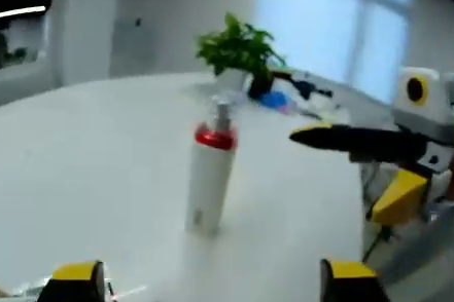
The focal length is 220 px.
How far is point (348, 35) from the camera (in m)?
1.45
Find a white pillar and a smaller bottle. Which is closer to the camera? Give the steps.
White pillar: at (79, 19), depth ≈ 173.1 cm
Smaller bottle: at (215, 138), depth ≈ 19.6 cm
Depths: 19.6 < 173.1
Closer: smaller bottle
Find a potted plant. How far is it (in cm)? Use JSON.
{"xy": [238, 50], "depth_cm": 78.9}
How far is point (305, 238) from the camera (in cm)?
27.2
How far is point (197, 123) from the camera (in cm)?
57.7
